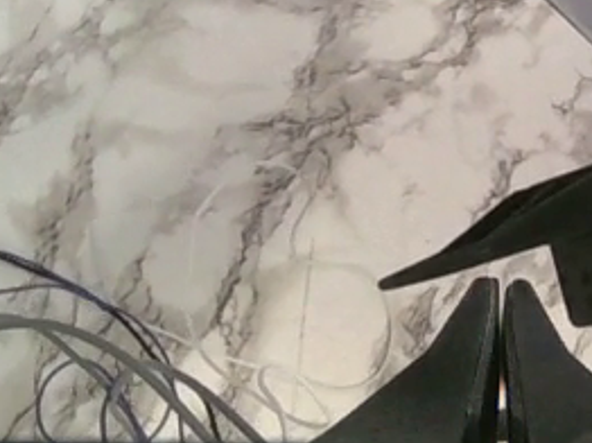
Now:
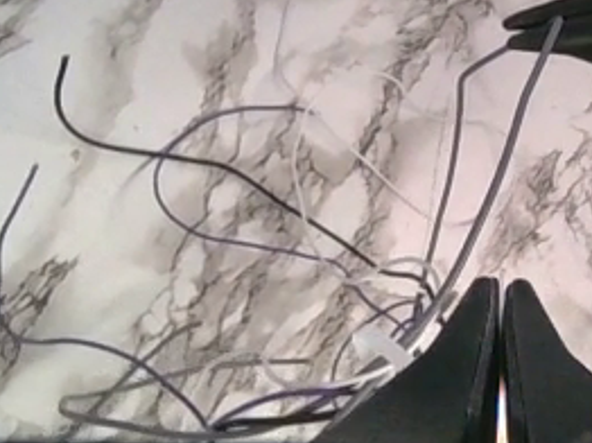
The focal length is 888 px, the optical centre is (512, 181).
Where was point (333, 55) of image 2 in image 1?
[183, 202]
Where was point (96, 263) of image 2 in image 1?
out of view
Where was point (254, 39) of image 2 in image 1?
[92, 191]
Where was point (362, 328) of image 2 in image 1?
out of view
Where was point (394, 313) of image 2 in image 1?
out of view
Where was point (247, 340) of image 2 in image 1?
out of view
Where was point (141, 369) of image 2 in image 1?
out of view
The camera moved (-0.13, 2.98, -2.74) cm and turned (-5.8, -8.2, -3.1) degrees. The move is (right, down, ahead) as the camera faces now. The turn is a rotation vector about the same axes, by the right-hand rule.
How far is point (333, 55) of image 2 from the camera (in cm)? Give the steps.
Same point in image 1: (183, 202)
Lens distortion: small
Without the rotation = (183, 202) rotated by (5.8, 8.2, 3.1) degrees = (322, 99)
Disparity in y = 99 − 55 = 44 px
Pixels from centre = 99 − 181 = -82 px
Depth = (focal length × move down − pixels from centre × move ahead) / disparity = (888 × 2.98 − (-82) × (-2.74)) / 44 = (2646.24 − 224.68) / 44 = 2421.56 / 44 = 55.0 cm
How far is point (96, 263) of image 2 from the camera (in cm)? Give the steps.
Same point in image 1: out of view, so can't triangulate
Estimated depth ≈ 44.6 cm
